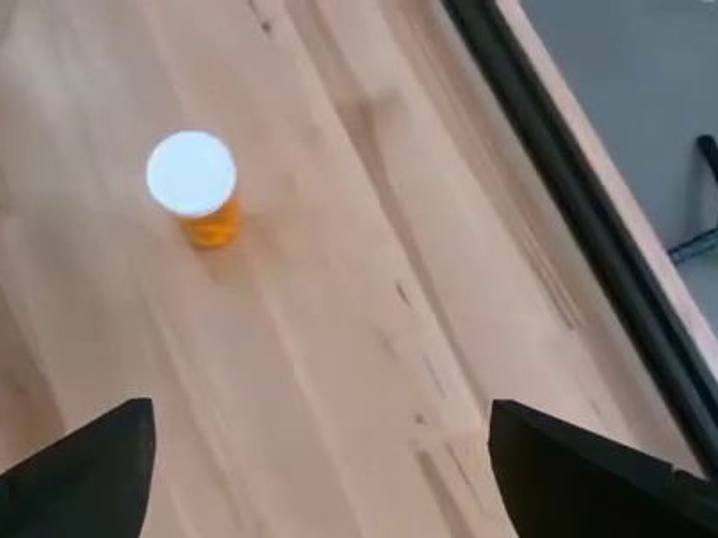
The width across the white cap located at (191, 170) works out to 4cm.
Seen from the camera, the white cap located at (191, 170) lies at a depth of 29cm.
